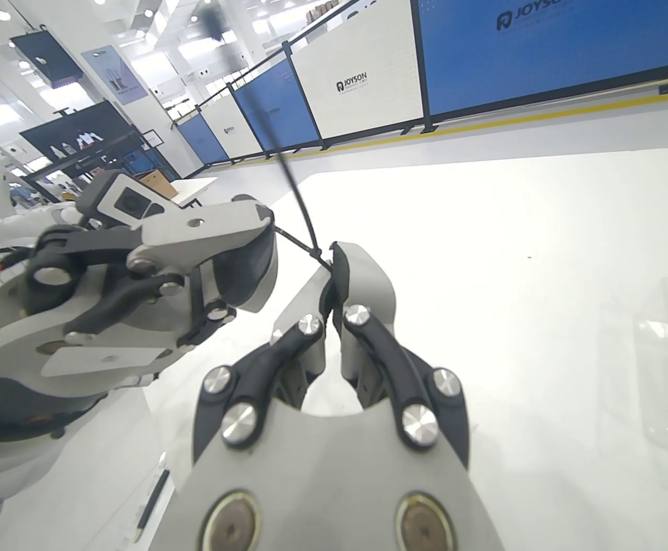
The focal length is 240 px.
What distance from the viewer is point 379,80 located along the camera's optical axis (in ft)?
6.97

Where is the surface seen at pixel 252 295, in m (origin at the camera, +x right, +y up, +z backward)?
(-0.045, -0.017, -0.106)

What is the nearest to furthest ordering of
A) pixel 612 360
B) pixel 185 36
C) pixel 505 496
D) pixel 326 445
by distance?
1. pixel 326 445
2. pixel 505 496
3. pixel 612 360
4. pixel 185 36

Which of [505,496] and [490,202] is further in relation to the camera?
[490,202]

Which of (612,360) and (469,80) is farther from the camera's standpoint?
(469,80)

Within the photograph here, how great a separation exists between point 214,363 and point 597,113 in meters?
2.36

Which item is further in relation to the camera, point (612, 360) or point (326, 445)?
point (612, 360)

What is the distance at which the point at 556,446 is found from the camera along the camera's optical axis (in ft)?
0.49

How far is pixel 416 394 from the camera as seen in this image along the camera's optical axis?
62mm

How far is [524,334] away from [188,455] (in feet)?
1.10

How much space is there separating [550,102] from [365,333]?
256.1cm

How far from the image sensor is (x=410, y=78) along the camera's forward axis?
2001 millimetres

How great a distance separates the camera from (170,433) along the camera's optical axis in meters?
0.25

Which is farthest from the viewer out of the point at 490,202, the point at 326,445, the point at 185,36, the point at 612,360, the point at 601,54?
the point at 185,36

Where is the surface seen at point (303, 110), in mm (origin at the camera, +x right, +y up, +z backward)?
(-555, 1733, -2730)

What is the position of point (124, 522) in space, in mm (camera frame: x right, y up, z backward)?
(-841, -986, -845)

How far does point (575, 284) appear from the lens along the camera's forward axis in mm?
215

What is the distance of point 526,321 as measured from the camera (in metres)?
0.21

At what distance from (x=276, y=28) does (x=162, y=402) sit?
222.08 inches

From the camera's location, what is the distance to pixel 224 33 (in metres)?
3.98

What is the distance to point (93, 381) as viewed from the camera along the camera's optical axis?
0.375ft

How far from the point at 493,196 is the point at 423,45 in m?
2.16

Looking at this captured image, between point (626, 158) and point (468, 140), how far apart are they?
1.83m
